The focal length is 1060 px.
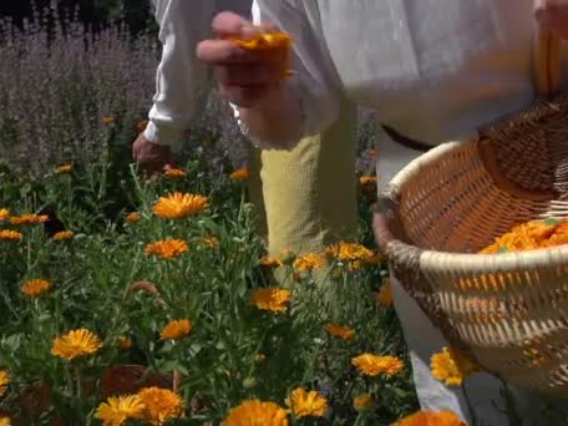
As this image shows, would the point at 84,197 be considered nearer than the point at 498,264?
No

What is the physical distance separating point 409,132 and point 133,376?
53 centimetres

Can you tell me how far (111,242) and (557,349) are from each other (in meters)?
1.64

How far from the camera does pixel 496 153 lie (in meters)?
1.44

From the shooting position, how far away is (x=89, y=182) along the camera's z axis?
319 centimetres

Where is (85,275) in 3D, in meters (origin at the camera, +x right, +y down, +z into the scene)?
(-0.41, 0.13, 2.18)

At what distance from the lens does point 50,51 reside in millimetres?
4292

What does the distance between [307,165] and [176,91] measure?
30 cm

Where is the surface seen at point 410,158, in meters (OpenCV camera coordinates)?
(0.18, -0.08, 1.48)

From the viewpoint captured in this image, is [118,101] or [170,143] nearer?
[170,143]

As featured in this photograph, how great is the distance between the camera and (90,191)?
3.04 m

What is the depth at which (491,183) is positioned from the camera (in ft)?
4.85

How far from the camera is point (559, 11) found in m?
1.17

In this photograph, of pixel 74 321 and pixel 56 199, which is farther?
pixel 56 199

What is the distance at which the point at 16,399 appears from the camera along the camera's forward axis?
1399 mm

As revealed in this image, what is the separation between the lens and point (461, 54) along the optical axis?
132 centimetres

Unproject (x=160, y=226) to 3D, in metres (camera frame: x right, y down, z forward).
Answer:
(-0.25, 0.03, 2.12)

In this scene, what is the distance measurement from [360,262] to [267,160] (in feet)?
1.46

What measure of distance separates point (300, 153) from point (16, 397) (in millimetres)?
902

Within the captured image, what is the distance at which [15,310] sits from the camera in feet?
6.06

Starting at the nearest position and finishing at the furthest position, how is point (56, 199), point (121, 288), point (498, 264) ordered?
point (498, 264)
point (121, 288)
point (56, 199)

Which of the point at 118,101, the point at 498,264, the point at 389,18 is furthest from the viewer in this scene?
the point at 118,101

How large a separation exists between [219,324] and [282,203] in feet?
2.21
